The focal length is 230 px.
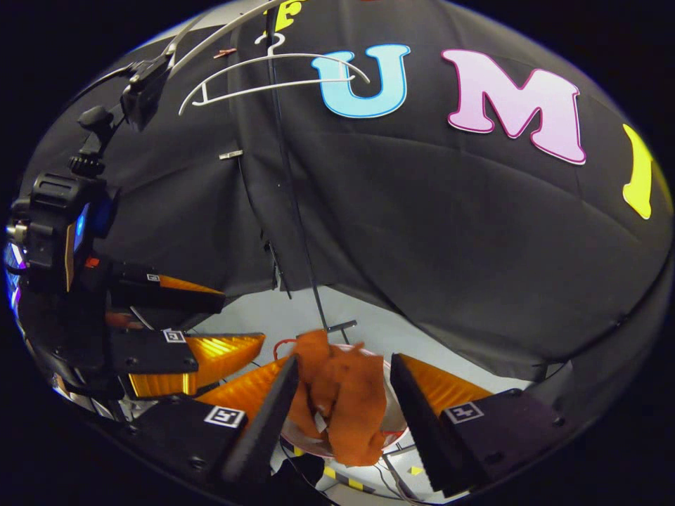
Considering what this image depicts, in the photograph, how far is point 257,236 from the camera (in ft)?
3.57

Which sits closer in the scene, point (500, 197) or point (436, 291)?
point (500, 197)

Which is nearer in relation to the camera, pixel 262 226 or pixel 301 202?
pixel 301 202

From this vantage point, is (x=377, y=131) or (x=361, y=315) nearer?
(x=377, y=131)

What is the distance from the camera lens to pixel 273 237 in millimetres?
1092

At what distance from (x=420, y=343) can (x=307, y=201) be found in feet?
3.04

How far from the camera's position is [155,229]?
3.025 feet

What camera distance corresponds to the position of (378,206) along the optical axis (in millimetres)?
685

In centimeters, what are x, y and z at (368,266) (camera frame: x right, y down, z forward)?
(12.6, 6.4, 91.8)

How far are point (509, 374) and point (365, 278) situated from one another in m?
0.98

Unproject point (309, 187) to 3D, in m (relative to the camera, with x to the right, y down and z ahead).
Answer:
(-0.106, -0.285, 0.818)

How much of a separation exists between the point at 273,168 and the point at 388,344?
3.512ft

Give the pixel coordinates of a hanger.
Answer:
(268, 73)

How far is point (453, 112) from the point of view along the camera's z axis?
1.182ft

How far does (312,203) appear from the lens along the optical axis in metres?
0.87

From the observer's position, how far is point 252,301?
1384mm

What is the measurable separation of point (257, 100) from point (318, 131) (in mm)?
360

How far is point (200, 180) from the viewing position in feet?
2.71
